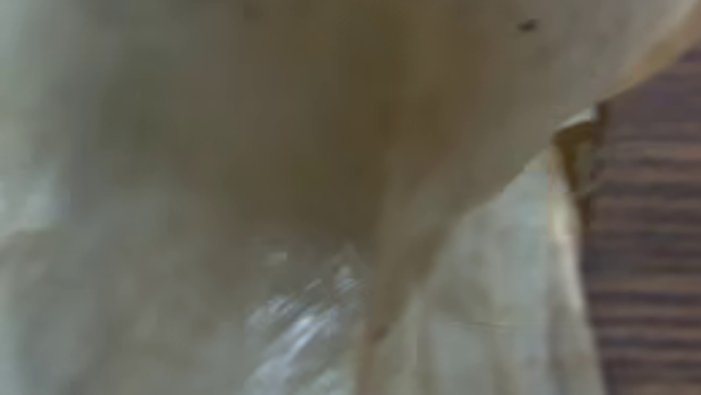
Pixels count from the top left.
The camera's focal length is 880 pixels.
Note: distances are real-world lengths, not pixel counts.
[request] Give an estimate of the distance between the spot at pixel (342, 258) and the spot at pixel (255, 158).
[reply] 0.023 m.
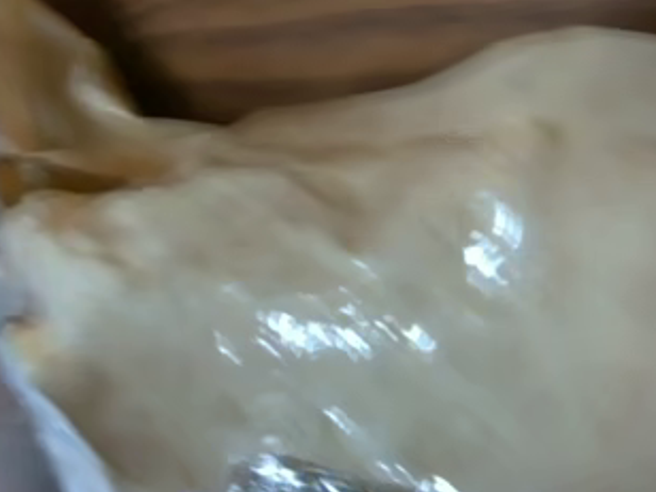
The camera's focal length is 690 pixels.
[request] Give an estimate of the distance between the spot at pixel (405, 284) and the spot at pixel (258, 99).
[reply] 0.052 m.
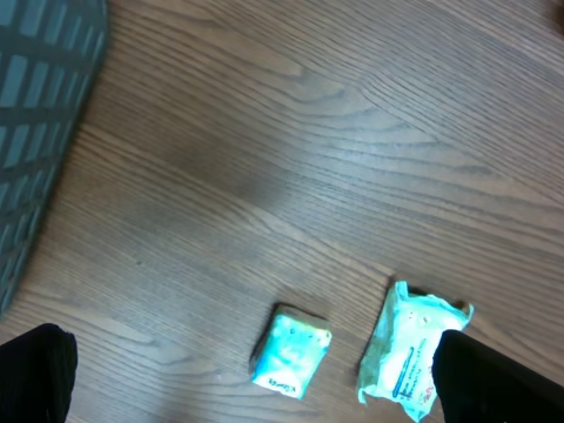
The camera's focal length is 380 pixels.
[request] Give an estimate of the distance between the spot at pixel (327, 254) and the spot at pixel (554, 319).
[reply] 0.228 m.
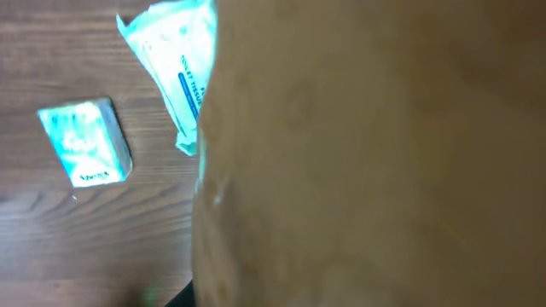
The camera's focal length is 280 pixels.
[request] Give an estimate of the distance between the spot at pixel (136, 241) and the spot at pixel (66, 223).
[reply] 0.076 m.
